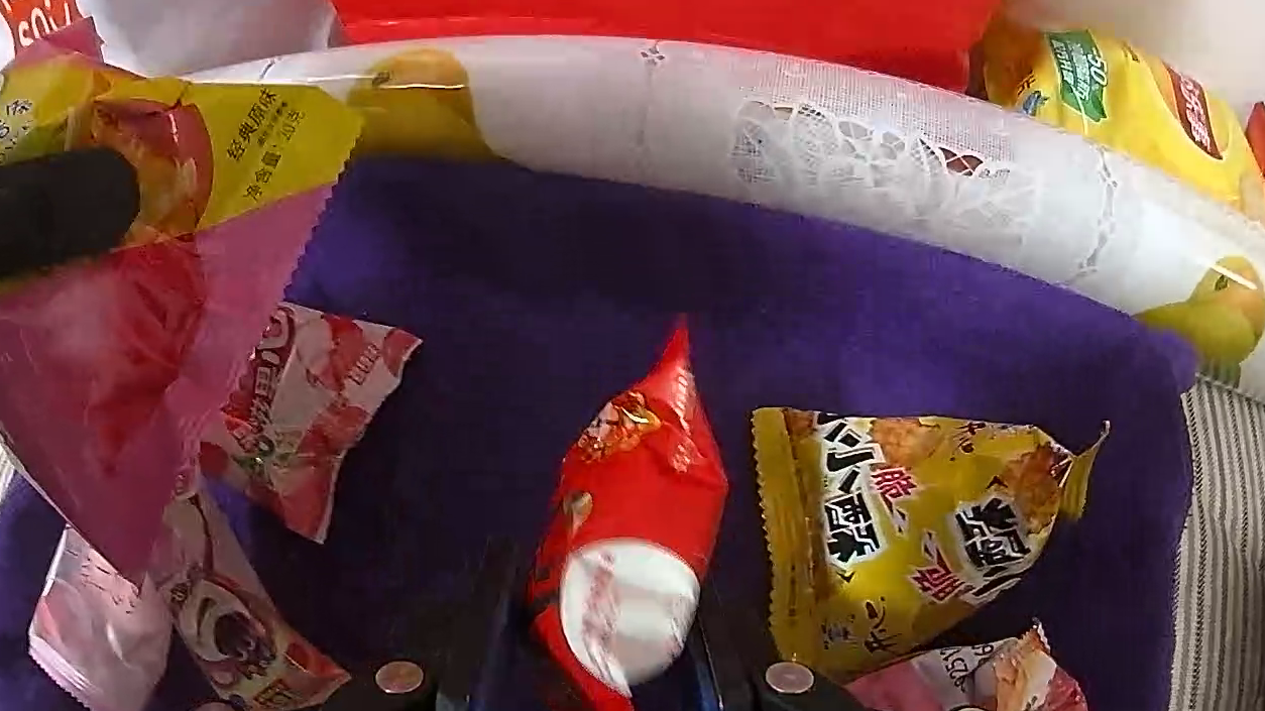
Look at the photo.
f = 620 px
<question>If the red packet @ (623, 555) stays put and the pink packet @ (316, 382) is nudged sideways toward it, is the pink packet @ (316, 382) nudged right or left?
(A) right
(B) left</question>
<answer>(A)</answer>
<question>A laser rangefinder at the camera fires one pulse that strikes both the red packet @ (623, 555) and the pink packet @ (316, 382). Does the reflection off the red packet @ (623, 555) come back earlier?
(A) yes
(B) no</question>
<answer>(A)</answer>
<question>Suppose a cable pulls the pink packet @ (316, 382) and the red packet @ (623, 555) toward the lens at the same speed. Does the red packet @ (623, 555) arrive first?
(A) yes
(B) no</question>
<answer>(A)</answer>
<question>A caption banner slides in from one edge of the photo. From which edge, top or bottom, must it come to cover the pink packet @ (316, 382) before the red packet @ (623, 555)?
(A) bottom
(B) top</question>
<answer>(B)</answer>
